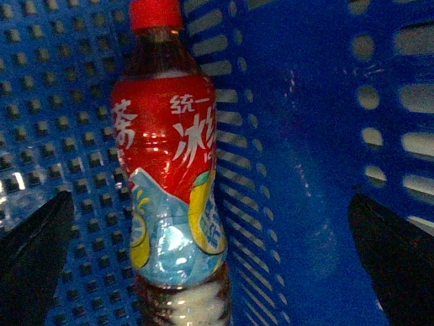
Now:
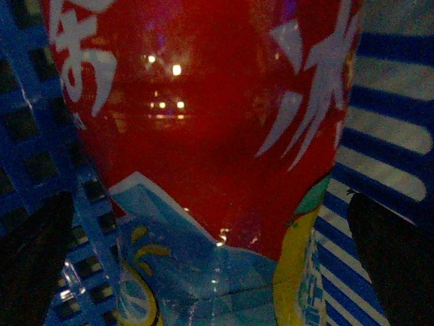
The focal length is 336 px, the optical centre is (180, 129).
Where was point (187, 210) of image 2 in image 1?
[154, 180]
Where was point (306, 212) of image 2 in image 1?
[198, 185]
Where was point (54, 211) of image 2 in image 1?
on the gripper
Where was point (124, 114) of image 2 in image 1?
[137, 147]
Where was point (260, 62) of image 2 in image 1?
[172, 133]
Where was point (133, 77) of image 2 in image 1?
[140, 137]
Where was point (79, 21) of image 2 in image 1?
[125, 122]
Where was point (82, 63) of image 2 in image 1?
[125, 133]
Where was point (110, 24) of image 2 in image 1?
[134, 123]
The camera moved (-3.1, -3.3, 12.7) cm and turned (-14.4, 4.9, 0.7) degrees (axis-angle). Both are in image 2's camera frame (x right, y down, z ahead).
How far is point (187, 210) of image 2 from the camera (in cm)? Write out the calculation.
Same point in image 1: (154, 180)
Lens distortion: small
Without the rotation = (154, 180) rotated by (14.4, -4.9, -0.7) degrees = (125, 96)
Parallax in y = 96 - 210 = -114 px
Pixels from centre = 96 - 129 = -33 px
Depth = (focal length * move down - pixels from centre * move ahead) / parallax = (336 * (-3.3) - (-33) * 12.7) / (-114) = (-1108.8 - (-419.1)) / (-114) = -689.7 / (-114) = 6.1 cm
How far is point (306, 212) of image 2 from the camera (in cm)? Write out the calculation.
Same point in image 1: (198, 185)
Lens distortion: small
Without the rotation = (198, 185) rotated by (14.4, -4.9, -0.7) degrees = (169, 100)
Parallax in x = 169 - 306 = -137 px
Pixels from centre = 169 - 180 = -11 px
Depth = (focal length * move right - pixels from centre * move ahead) / parallax = (336 * (-3.1) - (-11) * 12.7) / (-137) = (-1041.6 - (-139.7)) / (-137) = -901.9 / (-137) = 6.6 cm
